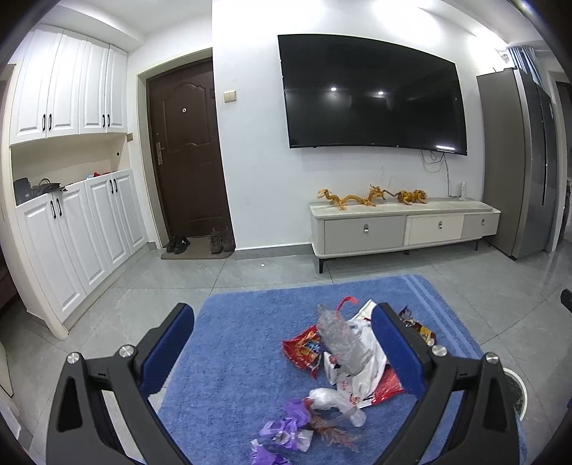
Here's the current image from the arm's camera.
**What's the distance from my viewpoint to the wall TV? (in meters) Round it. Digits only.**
1.2

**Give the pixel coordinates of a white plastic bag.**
368,372

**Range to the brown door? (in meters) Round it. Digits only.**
2.0

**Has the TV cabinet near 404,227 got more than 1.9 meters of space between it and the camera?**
Nope

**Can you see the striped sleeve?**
Nope

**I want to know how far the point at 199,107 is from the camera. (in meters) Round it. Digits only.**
1.8

